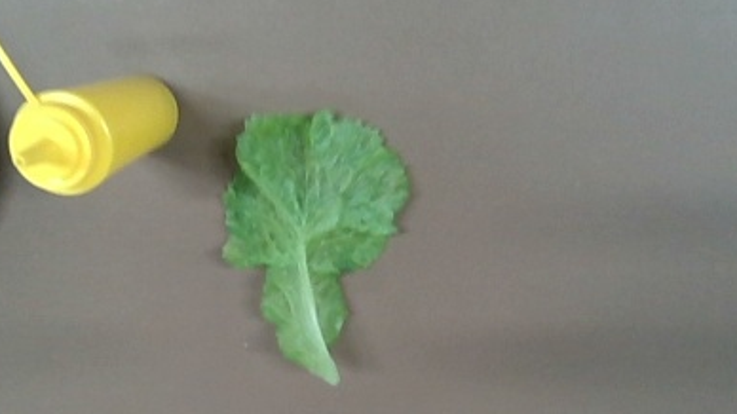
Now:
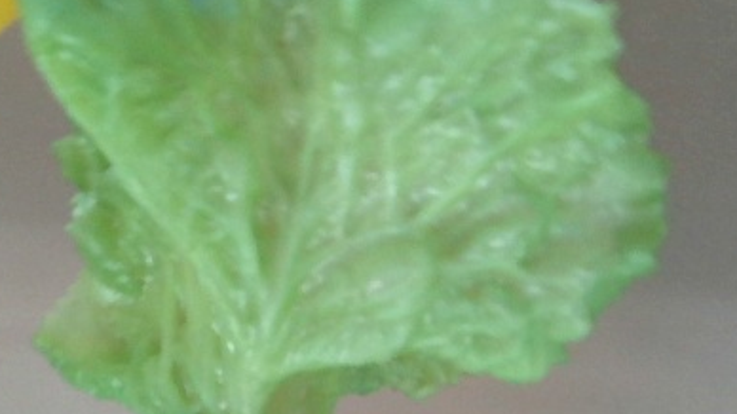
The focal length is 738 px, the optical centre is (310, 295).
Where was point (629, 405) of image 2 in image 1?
[488, 393]
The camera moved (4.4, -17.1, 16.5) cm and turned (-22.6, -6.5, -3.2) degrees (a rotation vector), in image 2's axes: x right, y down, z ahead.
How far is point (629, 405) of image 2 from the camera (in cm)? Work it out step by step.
In image 1: (488, 393)
Lens distortion: small
Corrected for the turn = (488, 393) rotated by (22.6, 6.5, 3.2) degrees = (588, 108)
Disparity in y = 108 - 405 = -297 px
Pixels from centre = 108 - 295 = -187 px
Depth = (focal length × move down - pixels from centre × move ahead) / disparity = (738 × (-17.1) - (-187) × 16.5) / (-297) = (-12619.8 - (-3085.5)) / (-297) = -9534.3 / (-297) = 32.1 cm
